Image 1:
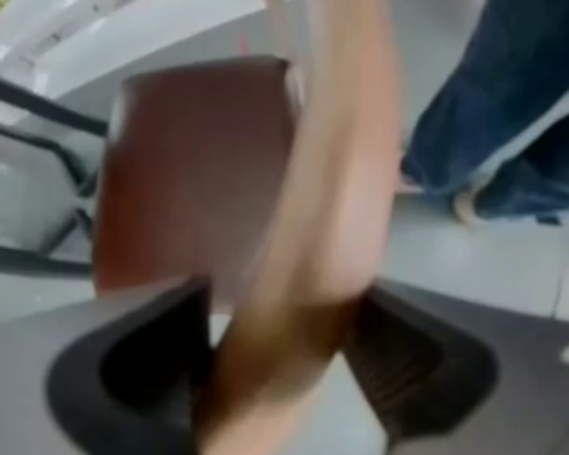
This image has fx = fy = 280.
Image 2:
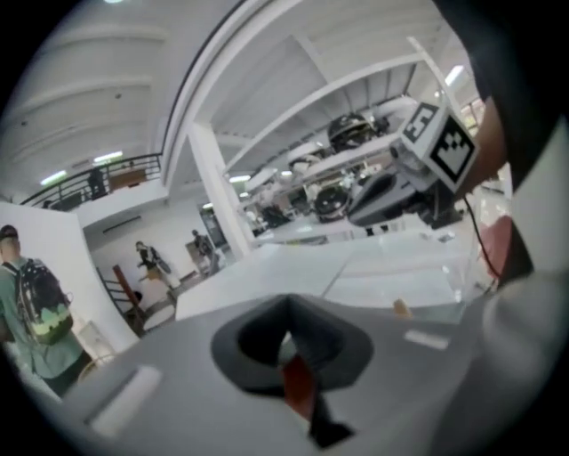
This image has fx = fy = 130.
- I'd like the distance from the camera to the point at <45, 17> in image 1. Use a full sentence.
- The distance between the lens and the point at <45, 17> in image 1 is 23.9 inches.
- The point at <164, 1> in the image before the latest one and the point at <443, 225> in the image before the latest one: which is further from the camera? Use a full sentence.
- For the point at <164, 1> in the image before the latest one versus the point at <443, 225> in the image before the latest one, the deeper object is the point at <164, 1> in the image before the latest one.
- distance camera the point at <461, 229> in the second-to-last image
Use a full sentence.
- The estimated depth of the point at <461, 229> in the second-to-last image from the camera is 27.6 inches.
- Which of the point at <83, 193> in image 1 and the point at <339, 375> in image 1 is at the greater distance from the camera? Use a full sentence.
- Between the point at <339, 375> in image 1 and the point at <83, 193> in image 1, the one that lies farther from the camera is the point at <83, 193> in image 1.
